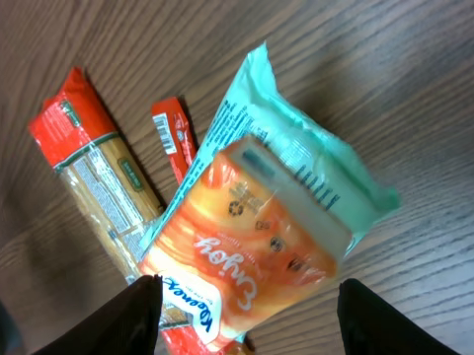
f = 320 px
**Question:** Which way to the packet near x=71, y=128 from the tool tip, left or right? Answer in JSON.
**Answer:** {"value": "left"}

